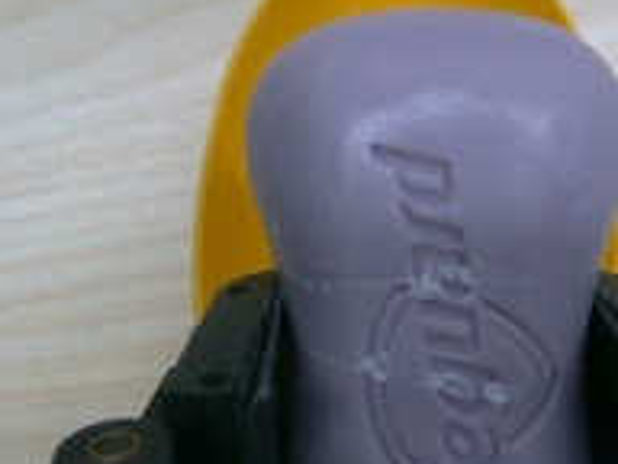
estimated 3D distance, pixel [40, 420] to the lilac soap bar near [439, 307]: 0.129 m
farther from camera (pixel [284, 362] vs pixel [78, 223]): pixel [78, 223]
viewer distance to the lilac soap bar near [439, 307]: 0.079 m
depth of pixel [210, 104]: 0.179 m
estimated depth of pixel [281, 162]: 0.084 m
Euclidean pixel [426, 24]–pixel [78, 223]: 0.117 m
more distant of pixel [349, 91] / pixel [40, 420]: pixel [40, 420]
